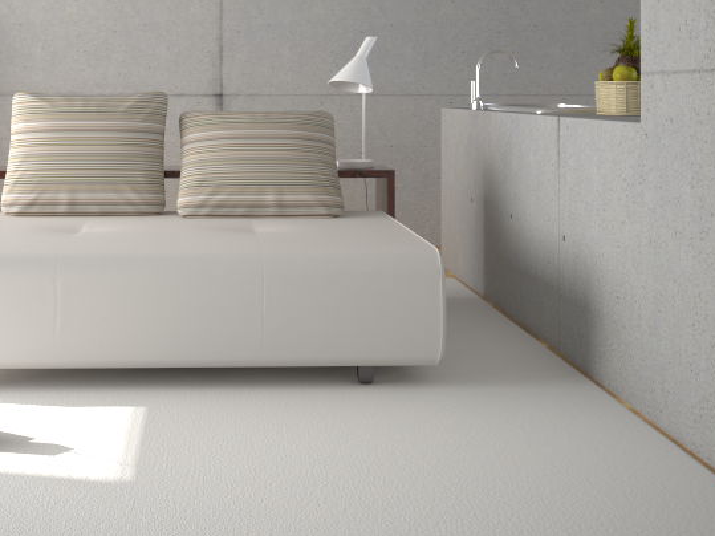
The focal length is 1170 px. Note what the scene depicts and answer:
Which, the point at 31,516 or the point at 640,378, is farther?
the point at 640,378

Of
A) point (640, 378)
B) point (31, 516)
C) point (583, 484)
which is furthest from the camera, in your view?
point (640, 378)

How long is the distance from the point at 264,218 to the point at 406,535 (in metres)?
2.66

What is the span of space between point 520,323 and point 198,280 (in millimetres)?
2001

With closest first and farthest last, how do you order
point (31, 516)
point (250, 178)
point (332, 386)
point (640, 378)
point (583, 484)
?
point (31, 516), point (583, 484), point (640, 378), point (332, 386), point (250, 178)

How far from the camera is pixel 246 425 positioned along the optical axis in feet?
13.3

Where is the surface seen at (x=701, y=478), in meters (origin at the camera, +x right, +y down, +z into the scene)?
(0.99, 0.59, 3.65)

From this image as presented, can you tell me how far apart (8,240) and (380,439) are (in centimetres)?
176

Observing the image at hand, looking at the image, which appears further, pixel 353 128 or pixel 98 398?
pixel 353 128

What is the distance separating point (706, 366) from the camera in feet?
12.3

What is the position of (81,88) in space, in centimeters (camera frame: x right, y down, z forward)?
(-195, -125, 810)

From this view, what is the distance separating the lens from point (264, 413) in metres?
4.20

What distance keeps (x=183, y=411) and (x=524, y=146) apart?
7.51ft

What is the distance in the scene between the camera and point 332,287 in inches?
176

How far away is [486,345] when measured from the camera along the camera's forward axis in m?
5.36

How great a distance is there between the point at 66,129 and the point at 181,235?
45.3 inches

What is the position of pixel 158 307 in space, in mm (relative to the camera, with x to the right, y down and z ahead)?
(-742, 147, 4396)

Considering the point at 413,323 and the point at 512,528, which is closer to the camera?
the point at 512,528

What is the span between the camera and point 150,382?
4.58 metres

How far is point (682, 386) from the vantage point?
12.9 feet

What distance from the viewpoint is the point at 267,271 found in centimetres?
443

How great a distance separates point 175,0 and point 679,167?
16.6ft

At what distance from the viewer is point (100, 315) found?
4.37 metres
